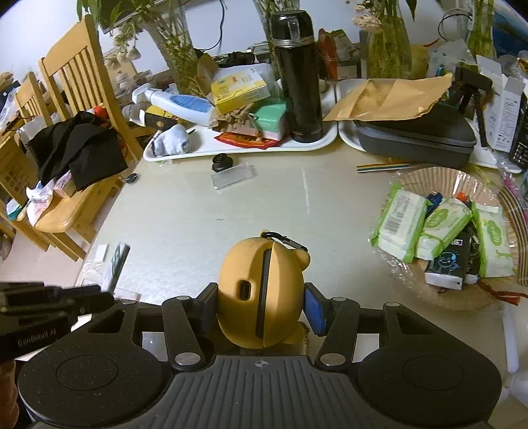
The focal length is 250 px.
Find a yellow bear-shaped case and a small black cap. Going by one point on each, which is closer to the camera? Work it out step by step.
Yellow bear-shaped case: at (261, 290), depth ≈ 11.8 cm
Small black cap: at (220, 162), depth ≈ 42.8 cm
Compare the depths: 11.8 < 42.8
Closer: yellow bear-shaped case
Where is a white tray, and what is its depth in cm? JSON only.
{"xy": [205, 152], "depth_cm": 46.4}
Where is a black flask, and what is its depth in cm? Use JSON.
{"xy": [299, 76], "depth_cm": 32.7}
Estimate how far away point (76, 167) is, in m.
0.590
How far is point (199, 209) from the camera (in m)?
0.402
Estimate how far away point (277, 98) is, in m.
0.415
